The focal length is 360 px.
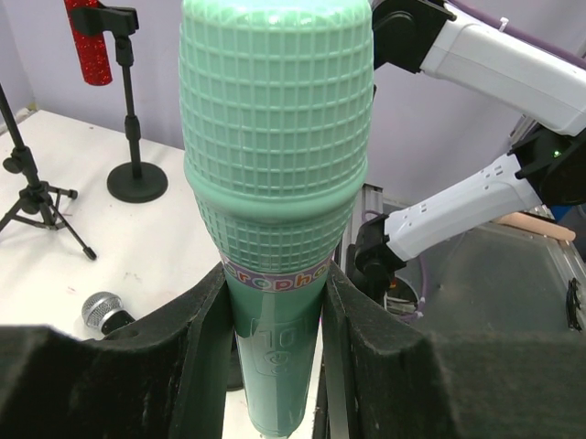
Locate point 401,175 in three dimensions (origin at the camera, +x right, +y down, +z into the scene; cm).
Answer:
(24.3, -11.2, 82.0)

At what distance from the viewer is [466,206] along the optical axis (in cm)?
44.9

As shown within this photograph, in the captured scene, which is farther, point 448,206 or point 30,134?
point 30,134

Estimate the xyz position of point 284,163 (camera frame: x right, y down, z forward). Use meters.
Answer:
(-0.002, -0.012, 0.070)

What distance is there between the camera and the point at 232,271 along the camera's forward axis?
4.02 inches

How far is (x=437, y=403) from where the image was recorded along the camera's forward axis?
0.111 feet

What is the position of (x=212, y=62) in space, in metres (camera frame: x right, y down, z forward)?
(-0.014, -0.028, 0.062)

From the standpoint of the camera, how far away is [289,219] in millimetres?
78

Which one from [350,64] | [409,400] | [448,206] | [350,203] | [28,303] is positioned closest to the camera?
[409,400]

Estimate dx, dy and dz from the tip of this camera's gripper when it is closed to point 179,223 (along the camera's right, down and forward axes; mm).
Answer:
(-208, -19, 510)

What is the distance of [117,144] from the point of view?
77.1 centimetres

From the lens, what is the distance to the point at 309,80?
0.062 metres

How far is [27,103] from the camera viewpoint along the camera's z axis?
806 mm

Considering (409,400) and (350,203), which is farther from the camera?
(350,203)

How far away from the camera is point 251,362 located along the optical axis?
139 millimetres

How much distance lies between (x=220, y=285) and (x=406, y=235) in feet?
1.404

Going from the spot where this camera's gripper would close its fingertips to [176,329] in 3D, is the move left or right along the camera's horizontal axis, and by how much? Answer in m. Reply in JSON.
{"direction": "left", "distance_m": 0.020}

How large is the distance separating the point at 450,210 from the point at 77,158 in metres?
0.698

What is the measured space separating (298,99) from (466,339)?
47 millimetres

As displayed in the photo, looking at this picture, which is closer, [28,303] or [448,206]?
[448,206]

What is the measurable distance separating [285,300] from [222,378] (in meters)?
0.031

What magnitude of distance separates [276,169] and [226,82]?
0.018 meters

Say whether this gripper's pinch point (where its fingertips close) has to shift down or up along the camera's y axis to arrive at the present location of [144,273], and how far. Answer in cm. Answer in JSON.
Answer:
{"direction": "down", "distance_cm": 6.1}

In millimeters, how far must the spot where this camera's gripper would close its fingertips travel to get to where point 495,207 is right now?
383

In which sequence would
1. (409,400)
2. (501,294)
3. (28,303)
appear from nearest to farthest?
(409,400)
(28,303)
(501,294)

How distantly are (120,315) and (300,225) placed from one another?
474 mm

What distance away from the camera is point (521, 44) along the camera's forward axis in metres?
0.323
